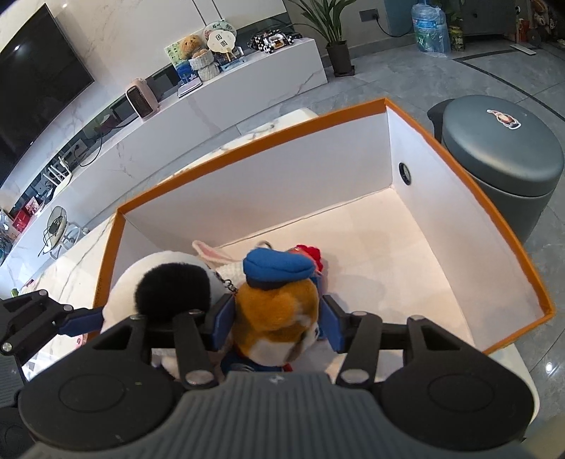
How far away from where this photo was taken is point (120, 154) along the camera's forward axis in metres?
1.255

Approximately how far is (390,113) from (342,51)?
4.901 ft

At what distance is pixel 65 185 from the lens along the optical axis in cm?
124.2

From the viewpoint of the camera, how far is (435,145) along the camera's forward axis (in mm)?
151

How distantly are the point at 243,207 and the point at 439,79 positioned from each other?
154.6 centimetres

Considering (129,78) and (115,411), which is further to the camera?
(129,78)

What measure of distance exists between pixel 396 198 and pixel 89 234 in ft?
1.997

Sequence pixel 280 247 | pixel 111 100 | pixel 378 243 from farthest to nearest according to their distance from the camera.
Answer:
pixel 111 100, pixel 280 247, pixel 378 243

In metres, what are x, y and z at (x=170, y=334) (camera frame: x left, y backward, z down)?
(0.038, -0.083, 0.034)

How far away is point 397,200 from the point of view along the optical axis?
269mm

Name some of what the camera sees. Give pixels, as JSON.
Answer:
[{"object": "blue cap", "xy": [278, 266]}]

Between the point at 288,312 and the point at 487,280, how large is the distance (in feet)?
0.431

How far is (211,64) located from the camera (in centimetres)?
119.4

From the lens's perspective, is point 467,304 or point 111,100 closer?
point 467,304

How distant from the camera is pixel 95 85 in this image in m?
1.095

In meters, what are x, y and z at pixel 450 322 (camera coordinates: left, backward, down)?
(-0.145, -0.182, 0.072)

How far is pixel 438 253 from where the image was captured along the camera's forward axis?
0.210 meters

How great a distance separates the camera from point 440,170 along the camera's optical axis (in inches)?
6.21
